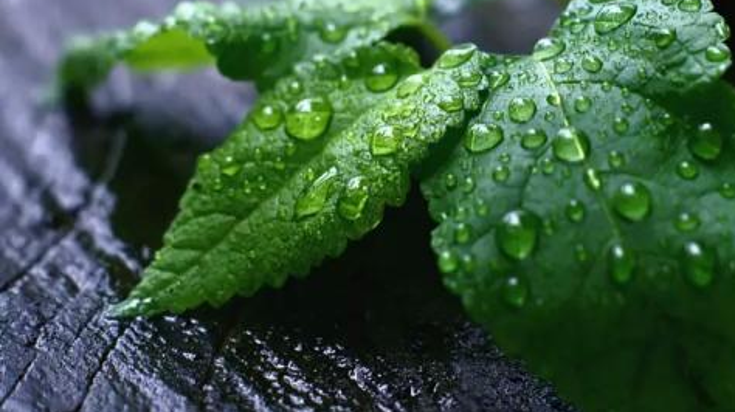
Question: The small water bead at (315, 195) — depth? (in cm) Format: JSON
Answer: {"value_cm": 15.4}

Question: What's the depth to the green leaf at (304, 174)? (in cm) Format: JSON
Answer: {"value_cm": 15.7}

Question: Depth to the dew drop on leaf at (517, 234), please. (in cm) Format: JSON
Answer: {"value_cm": 14.1}

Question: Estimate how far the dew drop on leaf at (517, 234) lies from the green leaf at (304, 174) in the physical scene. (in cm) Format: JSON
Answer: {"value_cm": 2.8}

